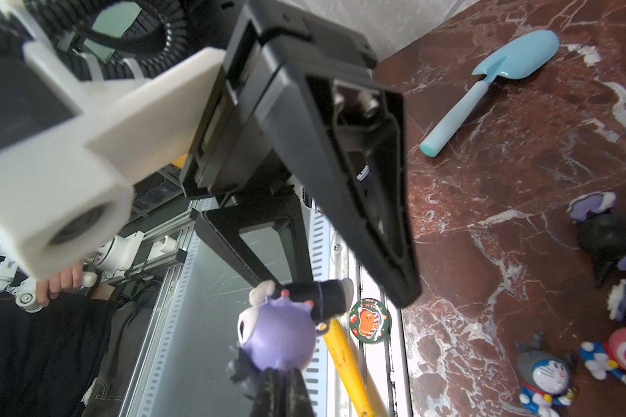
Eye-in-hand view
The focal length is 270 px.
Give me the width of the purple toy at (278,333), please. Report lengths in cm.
3.1 centimeters
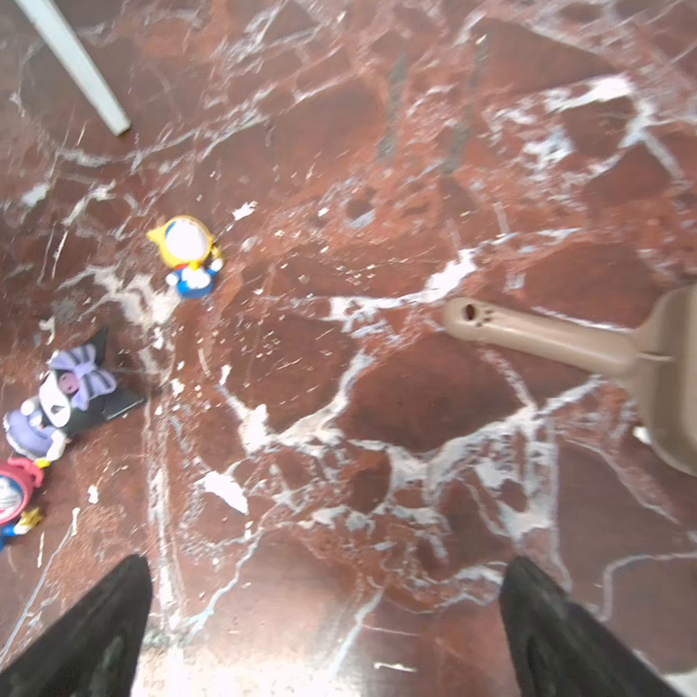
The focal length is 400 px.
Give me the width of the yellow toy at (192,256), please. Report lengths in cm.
2.8 centimeters
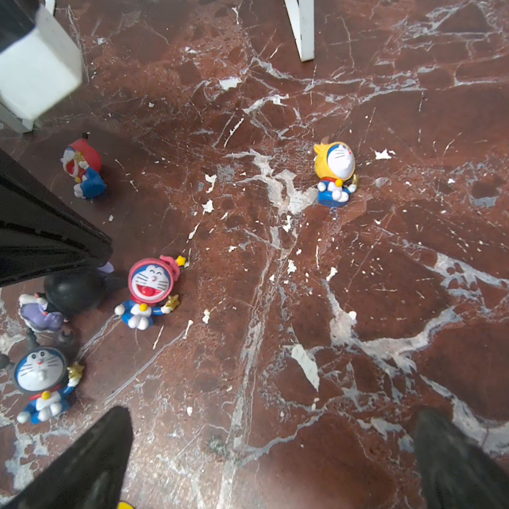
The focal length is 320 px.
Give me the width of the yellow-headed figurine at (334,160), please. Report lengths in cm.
2.5 centimeters
